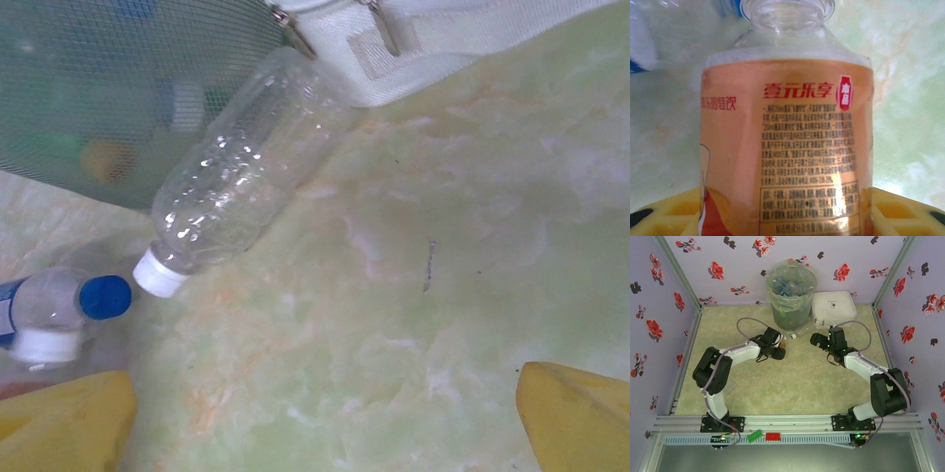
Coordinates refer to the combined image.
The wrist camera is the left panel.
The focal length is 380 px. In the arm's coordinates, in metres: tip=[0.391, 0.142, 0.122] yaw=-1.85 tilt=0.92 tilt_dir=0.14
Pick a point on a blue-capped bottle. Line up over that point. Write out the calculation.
Blue-capped bottle: at (55, 306)
Going straight down, the gripper lands at: (432, 385)
Gap right in the image ≈ -0.240 m
Gap up in the image ≈ 0.056 m
Image right, in the arm's axes = (cos(yaw), sin(yaw)) = (cos(-1.85), sin(-1.85)) = (-0.276, -0.961)
Image up, in the arm's axes = (-sin(yaw), cos(yaw)) = (0.961, -0.276)
Move = gap right · image right + gap up · image up = -0.240 · (-0.276, -0.961) + 0.056 · (0.961, -0.276) = (0.120, 0.215) m
Target = tip + move = (0.391, 0.142) + (0.120, 0.215) = (0.511, 0.357) m
Length of the move = √(0.120² + 0.215²) = 0.246 m
Lined up already (within 0.02 m)? 0.246 ≥ 0.02, so no
